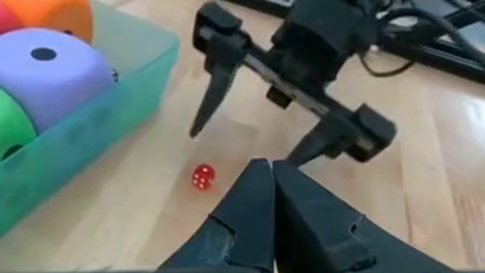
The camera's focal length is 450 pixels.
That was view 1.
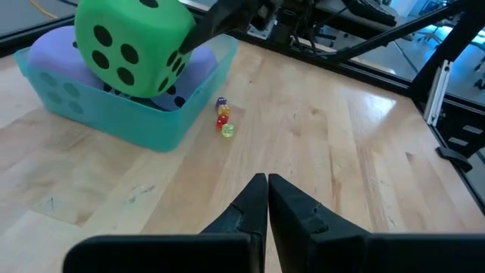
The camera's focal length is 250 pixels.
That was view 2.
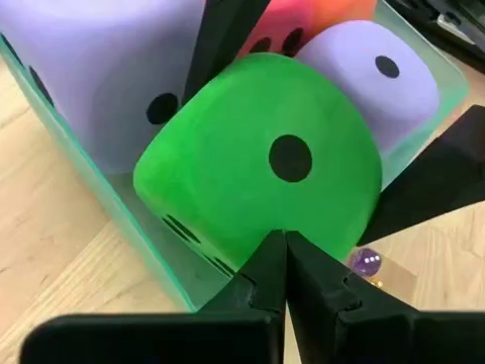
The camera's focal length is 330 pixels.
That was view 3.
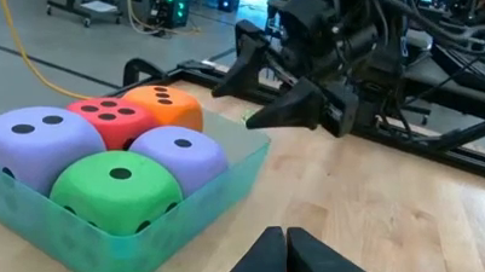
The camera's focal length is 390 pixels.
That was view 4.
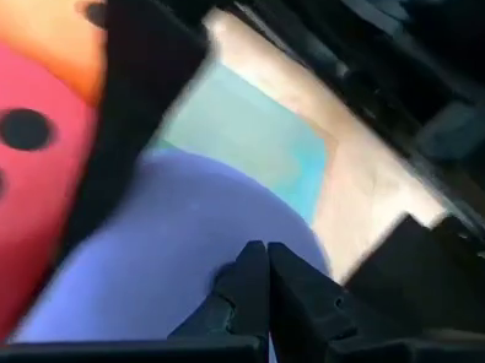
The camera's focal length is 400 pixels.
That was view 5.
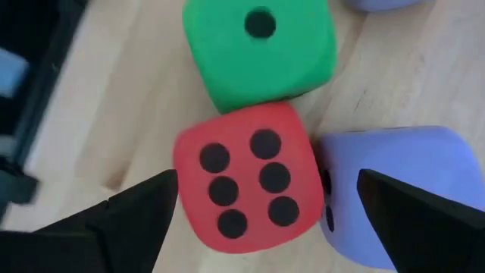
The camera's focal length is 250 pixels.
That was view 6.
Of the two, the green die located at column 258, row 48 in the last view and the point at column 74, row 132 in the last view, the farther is the point at column 74, row 132 in the last view.
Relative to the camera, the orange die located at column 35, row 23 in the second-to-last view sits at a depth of 0.125 m.
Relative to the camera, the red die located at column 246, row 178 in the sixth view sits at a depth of 0.132 m.
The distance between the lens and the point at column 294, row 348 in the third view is 0.166 m.
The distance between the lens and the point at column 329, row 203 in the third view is 0.116 m.
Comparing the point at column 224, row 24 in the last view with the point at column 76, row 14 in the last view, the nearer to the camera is the point at column 224, row 24 in the last view.
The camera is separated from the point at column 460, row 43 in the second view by 0.519 m.
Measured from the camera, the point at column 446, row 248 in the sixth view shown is 0.065 m away.
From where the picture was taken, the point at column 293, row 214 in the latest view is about 0.132 m away.
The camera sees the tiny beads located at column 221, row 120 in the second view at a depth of 0.345 m.
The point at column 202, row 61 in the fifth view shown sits 0.069 m from the camera.
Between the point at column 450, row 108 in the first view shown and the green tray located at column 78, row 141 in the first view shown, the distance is 0.453 m.
